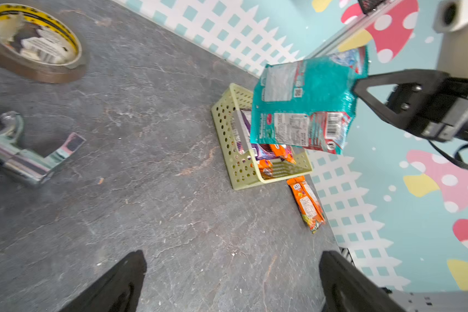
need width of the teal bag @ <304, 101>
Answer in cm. approx. 15.4 cm
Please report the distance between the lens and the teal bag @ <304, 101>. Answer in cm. approx. 27.6 cm
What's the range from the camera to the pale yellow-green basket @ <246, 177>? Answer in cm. approx. 36.8 cm
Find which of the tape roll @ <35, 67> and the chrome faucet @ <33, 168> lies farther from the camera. the tape roll
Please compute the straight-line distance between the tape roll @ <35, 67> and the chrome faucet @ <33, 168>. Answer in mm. approx. 118 mm
